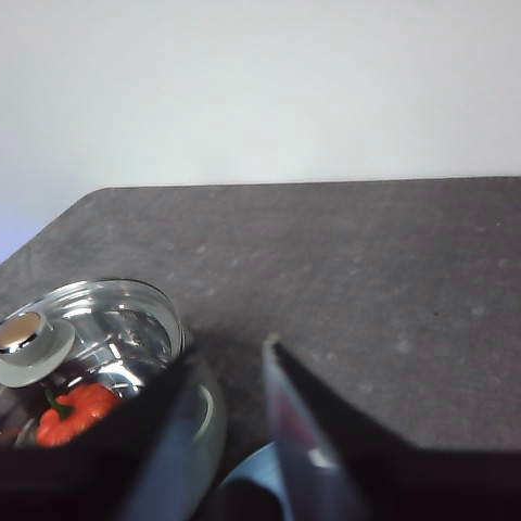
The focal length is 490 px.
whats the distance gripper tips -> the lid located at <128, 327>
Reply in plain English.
The fingertips are 39.6 cm from the lid located at <128, 327>.
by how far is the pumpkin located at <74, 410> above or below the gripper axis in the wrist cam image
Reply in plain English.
Move 20.9 cm down.
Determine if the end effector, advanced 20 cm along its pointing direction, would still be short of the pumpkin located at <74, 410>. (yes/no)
yes
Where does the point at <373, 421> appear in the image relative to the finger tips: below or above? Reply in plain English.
In the image, the point at <373, 421> is below the finger tips.
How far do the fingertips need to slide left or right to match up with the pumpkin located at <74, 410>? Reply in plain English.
It's 14.0 cm left.
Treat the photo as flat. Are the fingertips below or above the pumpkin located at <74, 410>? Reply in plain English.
In the photo, the fingertips are above the pumpkin located at <74, 410>.
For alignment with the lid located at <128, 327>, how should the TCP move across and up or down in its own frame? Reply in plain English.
The in-plane displacement from the gripper axis to the lid located at <128, 327> amounts to 11.0 cm left and 17.9 cm down.
